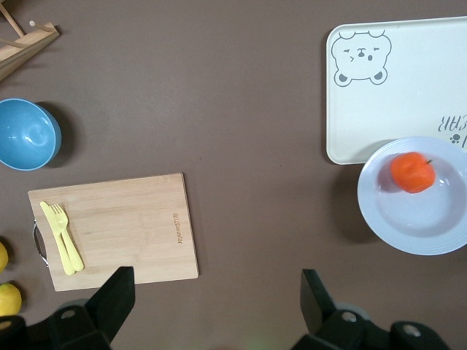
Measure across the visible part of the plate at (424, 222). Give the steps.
Actual size ≈ 24.2 cm
Edge pixels: (412, 137), (412, 253)
Size in pixels = 253 − 137 = 116 px
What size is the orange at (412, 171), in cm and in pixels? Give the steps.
Actual size ≈ 7.7 cm
Edge pixels: (405, 153), (420, 191)
Size in pixels = √((420 − 405)² + (191 − 153)²) = 41 px
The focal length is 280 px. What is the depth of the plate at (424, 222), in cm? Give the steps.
Depth = focal length × actual size / size in pixels = 280 × 24.2 / 116 = 58.4 cm
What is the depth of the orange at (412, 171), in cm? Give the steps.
Depth = focal length × actual size / size in pixels = 280 × 7.7 / 41 = 52.6 cm
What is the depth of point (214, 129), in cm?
57.3
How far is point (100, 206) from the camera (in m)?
0.593
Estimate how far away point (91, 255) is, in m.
0.615
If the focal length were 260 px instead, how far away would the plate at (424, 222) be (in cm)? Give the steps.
Depth = focal length × actual size / size in pixels = 260 × 24.2 / 116 = 54.2 cm
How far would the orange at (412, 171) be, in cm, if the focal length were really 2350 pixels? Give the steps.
Depth = focal length × actual size / size in pixels = 2350 × 7.7 / 41 = 441.3 cm
